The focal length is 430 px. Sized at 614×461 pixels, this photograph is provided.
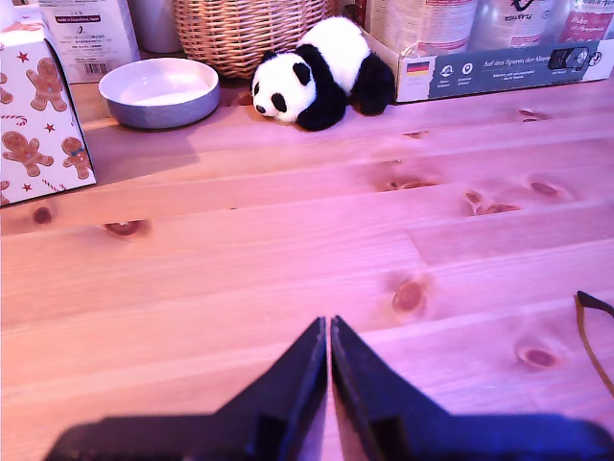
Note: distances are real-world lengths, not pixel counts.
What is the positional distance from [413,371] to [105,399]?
0.579ft

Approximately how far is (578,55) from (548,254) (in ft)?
1.143

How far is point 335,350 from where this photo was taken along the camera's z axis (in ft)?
0.363

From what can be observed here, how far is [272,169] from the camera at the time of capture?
0.413 metres

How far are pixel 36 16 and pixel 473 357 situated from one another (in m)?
0.403

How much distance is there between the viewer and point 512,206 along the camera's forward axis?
0.376 metres

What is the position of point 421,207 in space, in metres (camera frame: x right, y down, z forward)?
(0.093, -0.024, 0.372)

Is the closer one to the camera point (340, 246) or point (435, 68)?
point (340, 246)

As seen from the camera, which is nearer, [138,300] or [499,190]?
[138,300]

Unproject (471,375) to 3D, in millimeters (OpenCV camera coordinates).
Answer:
(93, 82, 257)

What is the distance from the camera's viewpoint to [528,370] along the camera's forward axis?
0.854ft

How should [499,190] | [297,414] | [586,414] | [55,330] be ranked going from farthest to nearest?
[499,190]
[55,330]
[586,414]
[297,414]

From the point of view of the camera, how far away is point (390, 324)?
0.928 feet

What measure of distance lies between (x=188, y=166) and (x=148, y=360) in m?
0.208

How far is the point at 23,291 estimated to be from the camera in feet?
0.984

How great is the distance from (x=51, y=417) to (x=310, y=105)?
1.180 feet

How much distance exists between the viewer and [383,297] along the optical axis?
0.982 ft

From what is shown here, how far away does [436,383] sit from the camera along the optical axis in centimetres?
25.3

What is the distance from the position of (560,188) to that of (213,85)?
1.192 feet

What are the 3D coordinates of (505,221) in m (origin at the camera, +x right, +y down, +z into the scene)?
(0.158, -0.012, 0.360)

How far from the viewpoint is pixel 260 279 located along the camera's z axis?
31.0 centimetres

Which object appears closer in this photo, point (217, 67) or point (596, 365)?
point (596, 365)

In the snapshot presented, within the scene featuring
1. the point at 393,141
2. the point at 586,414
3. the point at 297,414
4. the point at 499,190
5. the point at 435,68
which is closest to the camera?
the point at 297,414
